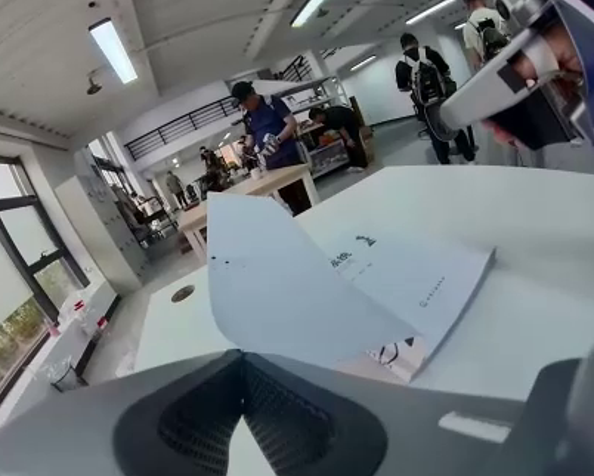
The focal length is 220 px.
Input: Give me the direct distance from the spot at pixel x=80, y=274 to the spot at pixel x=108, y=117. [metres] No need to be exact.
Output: 2.7
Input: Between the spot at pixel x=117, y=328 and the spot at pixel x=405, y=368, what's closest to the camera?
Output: spot at pixel x=405, y=368
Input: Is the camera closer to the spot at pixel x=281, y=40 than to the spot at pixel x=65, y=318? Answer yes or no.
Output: no
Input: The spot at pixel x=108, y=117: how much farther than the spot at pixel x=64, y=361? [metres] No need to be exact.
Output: 1.7
